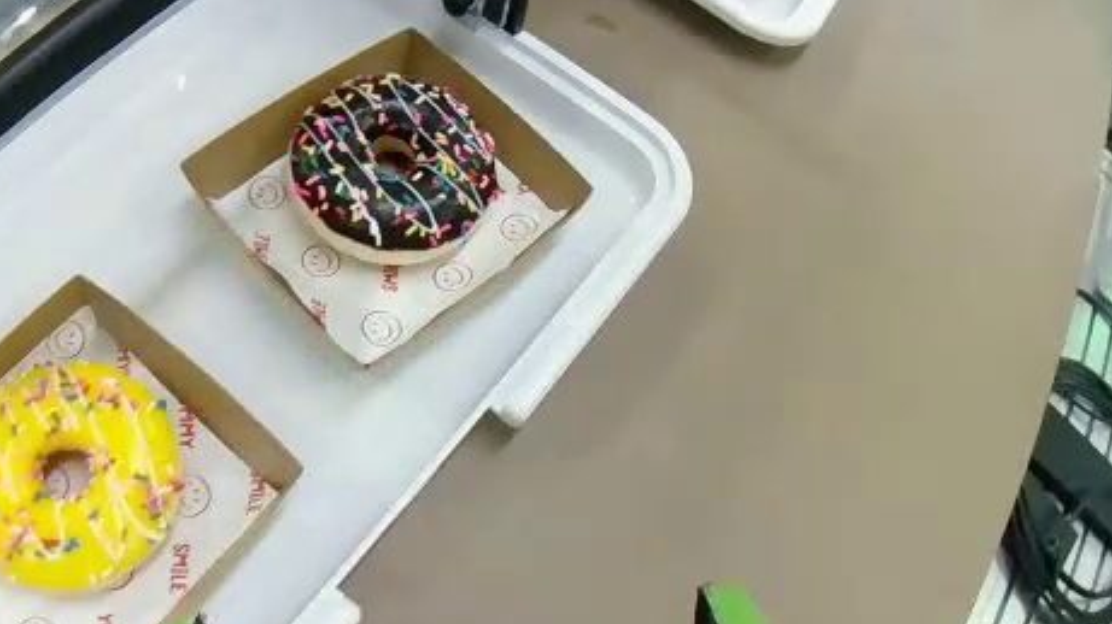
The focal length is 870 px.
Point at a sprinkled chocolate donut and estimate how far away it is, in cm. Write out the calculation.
Position in the image: (396, 181)
Edges: (331, 92), (454, 246)
Span in pixels = √((454 − 331)² + (246 − 92)²) = 197 px
True span ≈ 9.0 cm
Depth = focal length × true span / span in pixels = 870 × 9.0 / 197 = 39.7 cm
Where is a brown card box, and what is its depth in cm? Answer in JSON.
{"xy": [172, 367], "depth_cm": 34.2}
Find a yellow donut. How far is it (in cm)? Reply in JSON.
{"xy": [63, 548], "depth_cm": 30.0}
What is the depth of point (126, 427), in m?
0.318
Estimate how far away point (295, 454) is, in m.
0.358
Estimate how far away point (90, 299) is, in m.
0.347
